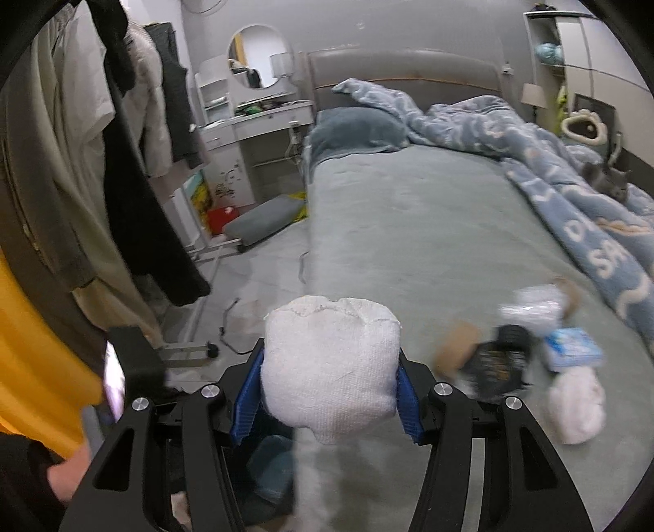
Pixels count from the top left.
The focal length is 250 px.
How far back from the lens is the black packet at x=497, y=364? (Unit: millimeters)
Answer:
163 millimeters
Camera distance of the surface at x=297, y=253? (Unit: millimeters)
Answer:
1180 millimeters
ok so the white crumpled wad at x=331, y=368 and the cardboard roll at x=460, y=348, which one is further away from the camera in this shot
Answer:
The cardboard roll
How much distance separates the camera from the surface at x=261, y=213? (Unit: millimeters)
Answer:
1371 millimeters
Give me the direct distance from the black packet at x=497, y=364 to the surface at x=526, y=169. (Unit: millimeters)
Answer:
576 millimeters
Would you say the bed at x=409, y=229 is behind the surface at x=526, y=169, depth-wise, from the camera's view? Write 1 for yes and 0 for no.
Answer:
0
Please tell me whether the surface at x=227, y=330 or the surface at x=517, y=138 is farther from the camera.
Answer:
The surface at x=227, y=330
